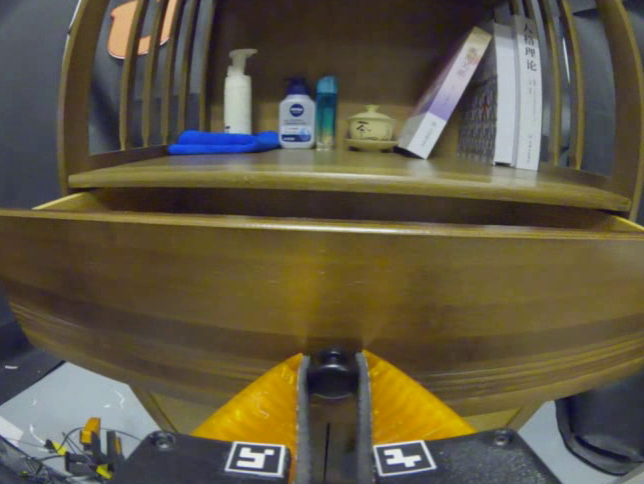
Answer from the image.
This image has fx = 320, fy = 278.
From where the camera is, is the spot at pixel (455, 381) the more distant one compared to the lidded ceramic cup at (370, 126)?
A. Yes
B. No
B. No
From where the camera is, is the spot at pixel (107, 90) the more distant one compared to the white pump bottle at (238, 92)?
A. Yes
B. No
A. Yes
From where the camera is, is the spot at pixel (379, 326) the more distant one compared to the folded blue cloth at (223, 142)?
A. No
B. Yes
A. No
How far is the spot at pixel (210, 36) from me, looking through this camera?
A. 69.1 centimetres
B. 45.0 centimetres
B. 45.0 centimetres
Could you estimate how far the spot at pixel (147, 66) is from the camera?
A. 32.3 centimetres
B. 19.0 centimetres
A. 32.3 centimetres
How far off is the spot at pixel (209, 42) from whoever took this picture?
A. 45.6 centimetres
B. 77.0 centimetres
A. 45.6 centimetres
